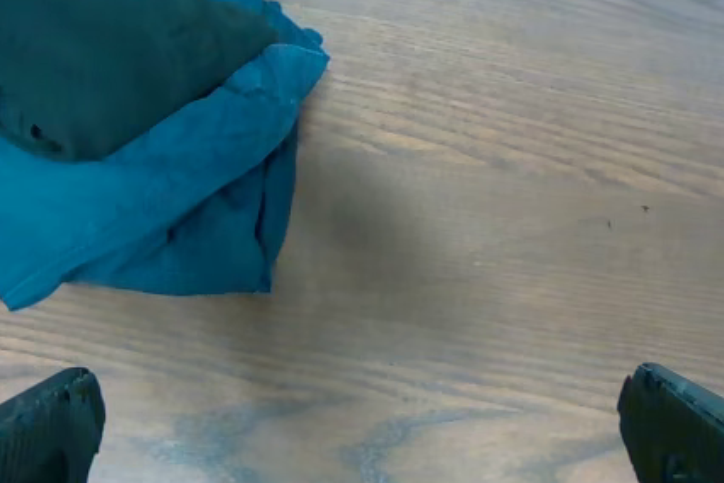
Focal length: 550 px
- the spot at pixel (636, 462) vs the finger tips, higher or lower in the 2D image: lower
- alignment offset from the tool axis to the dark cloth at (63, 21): 152 mm left / 32 mm up
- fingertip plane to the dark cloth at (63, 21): 216 mm
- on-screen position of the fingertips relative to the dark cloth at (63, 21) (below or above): below
